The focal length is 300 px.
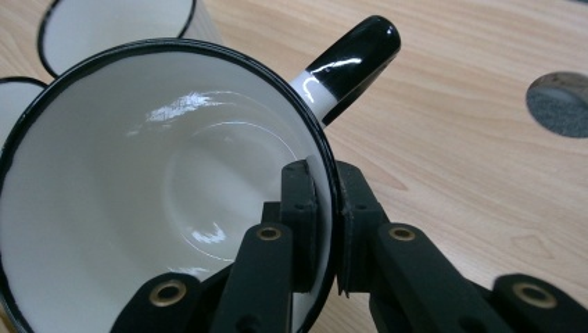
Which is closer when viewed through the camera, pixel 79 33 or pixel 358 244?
pixel 358 244

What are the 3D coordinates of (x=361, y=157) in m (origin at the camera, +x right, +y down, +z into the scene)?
(0.046, -0.006, 0.205)

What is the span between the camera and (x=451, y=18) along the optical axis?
232 millimetres

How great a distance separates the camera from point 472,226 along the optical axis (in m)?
0.18

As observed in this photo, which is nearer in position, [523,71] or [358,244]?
[358,244]

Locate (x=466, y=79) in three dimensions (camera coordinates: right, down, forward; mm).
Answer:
(123, -61, 212)

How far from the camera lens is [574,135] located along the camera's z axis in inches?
7.40

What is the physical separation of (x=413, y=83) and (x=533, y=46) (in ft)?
0.29

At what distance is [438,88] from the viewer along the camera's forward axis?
213 mm

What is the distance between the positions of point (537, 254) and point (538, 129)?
79 millimetres

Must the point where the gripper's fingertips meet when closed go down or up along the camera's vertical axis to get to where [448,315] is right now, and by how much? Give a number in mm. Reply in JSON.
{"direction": "down", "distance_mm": 17}

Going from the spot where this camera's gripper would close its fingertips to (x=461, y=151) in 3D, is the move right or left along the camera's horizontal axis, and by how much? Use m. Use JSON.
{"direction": "right", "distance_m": 0.100}

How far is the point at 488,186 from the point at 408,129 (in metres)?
0.06

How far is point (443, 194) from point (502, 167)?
0.04 meters

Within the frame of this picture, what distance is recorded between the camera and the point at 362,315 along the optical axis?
171 mm

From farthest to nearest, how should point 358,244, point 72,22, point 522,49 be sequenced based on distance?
point 522,49
point 72,22
point 358,244

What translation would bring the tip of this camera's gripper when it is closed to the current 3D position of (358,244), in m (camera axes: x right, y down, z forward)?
(0.007, 0.013, -0.039)

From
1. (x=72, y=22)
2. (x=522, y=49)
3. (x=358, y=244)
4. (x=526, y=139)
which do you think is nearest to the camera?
(x=358, y=244)

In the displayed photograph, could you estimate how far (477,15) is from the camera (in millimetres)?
229

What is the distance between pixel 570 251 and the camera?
16.6cm

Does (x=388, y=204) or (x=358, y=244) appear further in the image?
(x=388, y=204)

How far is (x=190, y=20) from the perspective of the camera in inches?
5.61

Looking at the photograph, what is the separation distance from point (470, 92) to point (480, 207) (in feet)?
0.27

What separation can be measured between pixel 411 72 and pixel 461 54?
0.127 ft

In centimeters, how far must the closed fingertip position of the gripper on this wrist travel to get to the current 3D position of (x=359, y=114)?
11.9

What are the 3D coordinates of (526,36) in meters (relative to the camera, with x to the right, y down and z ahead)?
(0.169, -0.094, 0.216)

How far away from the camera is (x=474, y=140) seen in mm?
196
